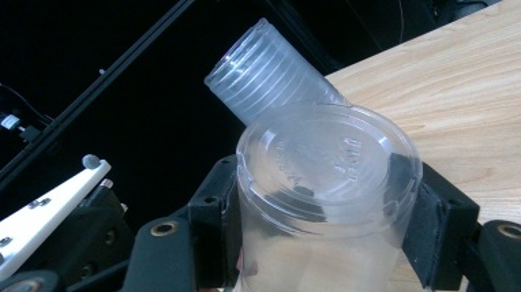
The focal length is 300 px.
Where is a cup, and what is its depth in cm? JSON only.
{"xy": [330, 167], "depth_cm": 8.8}
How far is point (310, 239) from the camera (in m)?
0.076
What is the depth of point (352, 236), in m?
0.076
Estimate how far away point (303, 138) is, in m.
0.095
